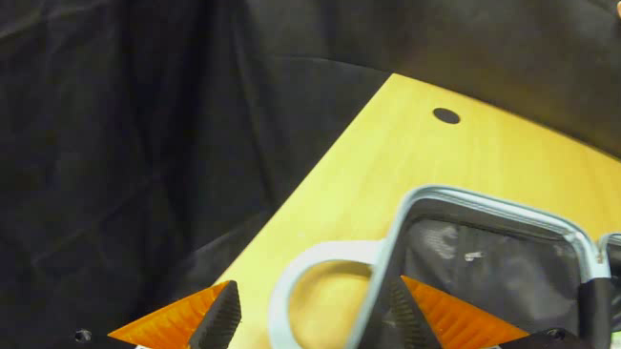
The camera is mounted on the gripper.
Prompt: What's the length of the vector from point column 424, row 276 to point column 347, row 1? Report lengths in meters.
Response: 0.617 meters

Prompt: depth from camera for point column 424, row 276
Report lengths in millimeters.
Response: 247 millimeters

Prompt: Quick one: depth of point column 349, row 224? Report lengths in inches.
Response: 13.3 inches

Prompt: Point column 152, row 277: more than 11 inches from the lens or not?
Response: yes

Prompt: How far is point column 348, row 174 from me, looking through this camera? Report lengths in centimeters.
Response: 40.3 centimeters

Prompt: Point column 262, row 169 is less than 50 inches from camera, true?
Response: yes

